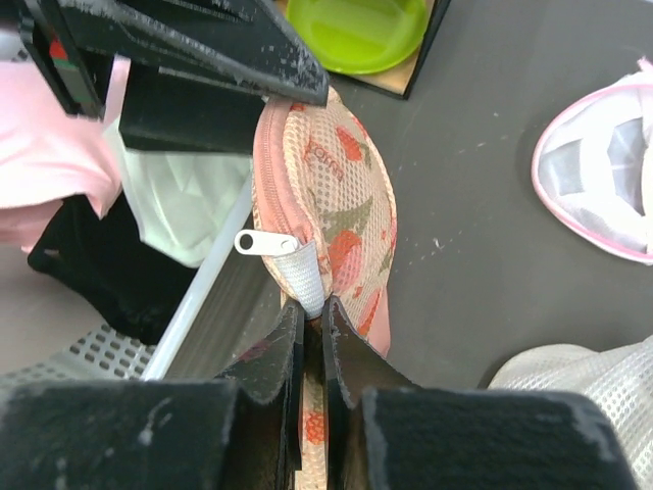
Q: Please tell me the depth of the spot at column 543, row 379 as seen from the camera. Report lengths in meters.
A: Close to 0.312 m.
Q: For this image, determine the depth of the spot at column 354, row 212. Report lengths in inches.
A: Close to 6.6 in.
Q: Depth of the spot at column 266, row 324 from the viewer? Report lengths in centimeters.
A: The spot at column 266, row 324 sits about 37.3 cm away.
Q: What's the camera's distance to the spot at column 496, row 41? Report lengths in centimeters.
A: Close to 45.8 cm.
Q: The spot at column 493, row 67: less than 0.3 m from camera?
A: No.
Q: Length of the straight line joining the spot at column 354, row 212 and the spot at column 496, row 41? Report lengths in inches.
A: ~16.2 in
